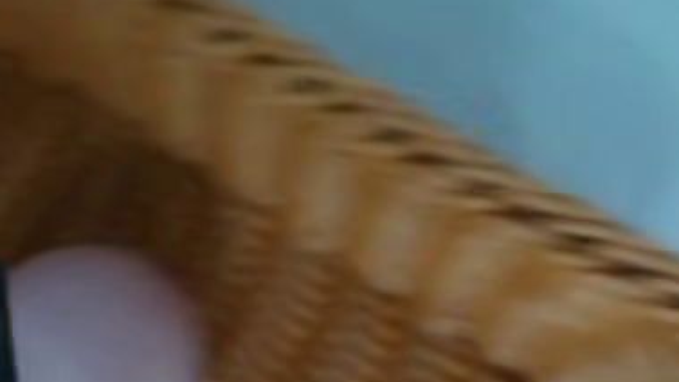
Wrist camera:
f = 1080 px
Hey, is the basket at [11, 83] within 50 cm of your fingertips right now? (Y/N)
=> Y
